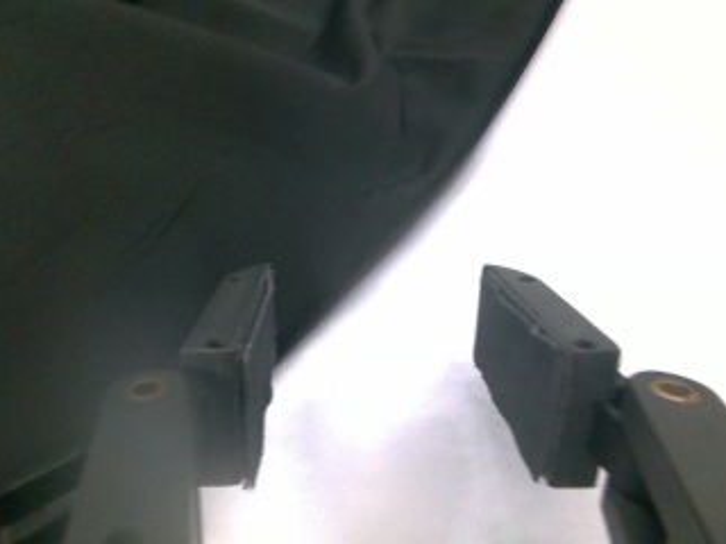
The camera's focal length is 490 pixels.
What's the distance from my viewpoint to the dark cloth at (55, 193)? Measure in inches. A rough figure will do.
6 inches

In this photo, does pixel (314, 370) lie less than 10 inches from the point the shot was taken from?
yes

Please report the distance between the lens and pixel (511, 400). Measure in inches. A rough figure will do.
3 inches

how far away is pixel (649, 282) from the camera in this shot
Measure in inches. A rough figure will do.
6 inches

